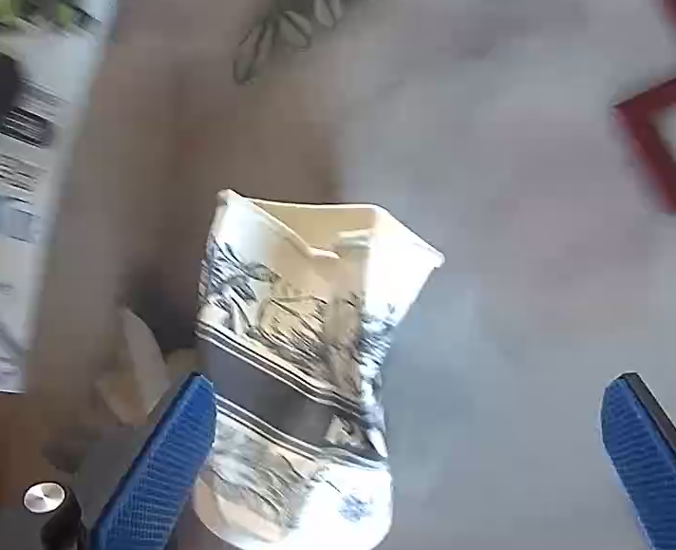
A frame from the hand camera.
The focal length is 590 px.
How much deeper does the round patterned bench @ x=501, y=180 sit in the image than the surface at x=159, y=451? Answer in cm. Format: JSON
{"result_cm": 6.9}

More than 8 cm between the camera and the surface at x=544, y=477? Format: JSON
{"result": true}

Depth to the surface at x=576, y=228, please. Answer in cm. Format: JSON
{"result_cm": 15.1}

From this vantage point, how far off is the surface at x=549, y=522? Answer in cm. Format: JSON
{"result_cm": 14.4}

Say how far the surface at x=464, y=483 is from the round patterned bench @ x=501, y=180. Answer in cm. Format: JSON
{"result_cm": 8.7}

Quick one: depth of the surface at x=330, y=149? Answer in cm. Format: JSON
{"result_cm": 18.3}

